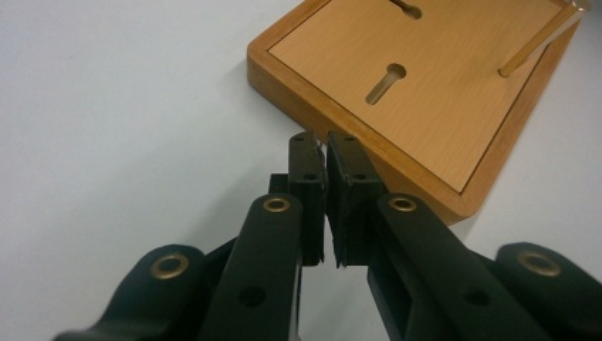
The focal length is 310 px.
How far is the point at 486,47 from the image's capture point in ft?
0.532

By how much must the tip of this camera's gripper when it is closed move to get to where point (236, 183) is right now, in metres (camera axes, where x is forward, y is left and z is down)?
(0.027, 0.033, 0.010)

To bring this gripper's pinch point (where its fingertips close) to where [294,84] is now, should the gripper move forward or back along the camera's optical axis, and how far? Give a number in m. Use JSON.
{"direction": "forward", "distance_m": 0.029}

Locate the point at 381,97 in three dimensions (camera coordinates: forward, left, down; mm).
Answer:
(140, -36, -33)

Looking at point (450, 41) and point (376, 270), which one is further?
point (450, 41)

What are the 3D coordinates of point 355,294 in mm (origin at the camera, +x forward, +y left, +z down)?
(123, -22, 50)

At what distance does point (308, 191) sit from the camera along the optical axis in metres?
0.081

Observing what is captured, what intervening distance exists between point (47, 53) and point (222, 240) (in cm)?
12.7

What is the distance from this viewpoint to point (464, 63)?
0.511 feet

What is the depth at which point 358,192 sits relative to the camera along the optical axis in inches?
3.15

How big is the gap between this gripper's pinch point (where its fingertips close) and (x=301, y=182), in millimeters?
29

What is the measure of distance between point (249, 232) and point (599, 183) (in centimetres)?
19.7

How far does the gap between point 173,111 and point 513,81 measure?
0.169m

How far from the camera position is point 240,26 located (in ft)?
0.565

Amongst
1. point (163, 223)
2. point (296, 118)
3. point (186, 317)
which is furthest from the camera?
point (296, 118)

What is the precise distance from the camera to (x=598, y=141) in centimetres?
17.6

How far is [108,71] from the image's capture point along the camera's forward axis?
0.488 ft

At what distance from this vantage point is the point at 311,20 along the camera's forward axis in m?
0.153

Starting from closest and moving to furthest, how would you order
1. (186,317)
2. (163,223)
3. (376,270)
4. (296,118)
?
(186,317), (376,270), (163,223), (296,118)

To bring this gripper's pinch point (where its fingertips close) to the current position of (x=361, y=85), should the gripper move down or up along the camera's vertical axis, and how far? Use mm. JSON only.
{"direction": "up", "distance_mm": 34}

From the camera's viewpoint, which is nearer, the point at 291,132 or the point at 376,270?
the point at 376,270

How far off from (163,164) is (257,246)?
0.294 ft

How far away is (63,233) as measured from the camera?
117mm

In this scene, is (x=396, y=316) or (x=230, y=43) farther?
(x=230, y=43)

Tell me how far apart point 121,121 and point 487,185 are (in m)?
0.162

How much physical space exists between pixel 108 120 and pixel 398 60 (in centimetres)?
13.9

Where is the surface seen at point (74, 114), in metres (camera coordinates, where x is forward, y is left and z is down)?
(0.137, 0.102, -0.025)
